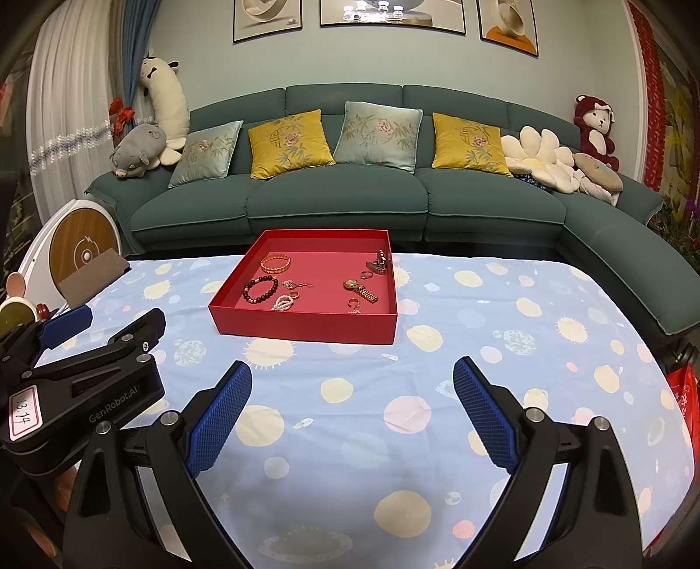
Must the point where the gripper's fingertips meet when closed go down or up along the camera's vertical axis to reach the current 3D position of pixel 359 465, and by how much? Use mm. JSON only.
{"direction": "down", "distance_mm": 126}

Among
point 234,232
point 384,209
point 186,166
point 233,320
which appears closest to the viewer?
point 233,320

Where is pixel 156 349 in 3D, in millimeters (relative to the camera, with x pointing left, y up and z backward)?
(286, -96, -313)

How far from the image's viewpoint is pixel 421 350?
315 millimetres

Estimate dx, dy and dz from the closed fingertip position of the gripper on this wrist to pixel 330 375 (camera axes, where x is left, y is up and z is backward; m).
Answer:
(0.023, -0.066, -0.160)

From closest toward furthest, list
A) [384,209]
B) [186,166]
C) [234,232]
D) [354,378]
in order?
[354,378] < [384,209] < [234,232] < [186,166]

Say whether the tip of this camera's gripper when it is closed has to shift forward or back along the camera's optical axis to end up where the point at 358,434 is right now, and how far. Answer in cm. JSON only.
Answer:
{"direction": "forward", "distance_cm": 10.0}

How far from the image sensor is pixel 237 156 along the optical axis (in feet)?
4.305

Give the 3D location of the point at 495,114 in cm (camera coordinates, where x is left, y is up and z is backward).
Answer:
(-91.2, 105.9, -126.2)

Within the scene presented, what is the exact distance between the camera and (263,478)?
0.187 m

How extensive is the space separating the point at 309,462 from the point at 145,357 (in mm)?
185

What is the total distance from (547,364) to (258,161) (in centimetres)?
138.7

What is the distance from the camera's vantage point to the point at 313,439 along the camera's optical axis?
0.225 metres

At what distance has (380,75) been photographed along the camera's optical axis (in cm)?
129.6

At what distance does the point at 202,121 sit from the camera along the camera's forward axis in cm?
136.3

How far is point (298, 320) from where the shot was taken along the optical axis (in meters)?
0.312

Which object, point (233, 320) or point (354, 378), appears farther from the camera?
point (233, 320)

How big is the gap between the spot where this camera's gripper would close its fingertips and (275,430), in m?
0.166

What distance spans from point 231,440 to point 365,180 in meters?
1.002

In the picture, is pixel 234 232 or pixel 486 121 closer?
pixel 234 232

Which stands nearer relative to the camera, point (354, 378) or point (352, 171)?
point (354, 378)

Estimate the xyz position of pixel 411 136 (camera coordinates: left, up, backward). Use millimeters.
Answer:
(-307, 742, -1188)

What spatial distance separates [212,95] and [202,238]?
1168 mm

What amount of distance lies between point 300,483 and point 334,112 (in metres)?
1.638

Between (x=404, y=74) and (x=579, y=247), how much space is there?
4.550 feet

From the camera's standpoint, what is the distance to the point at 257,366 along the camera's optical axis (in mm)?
298

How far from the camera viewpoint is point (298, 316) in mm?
309
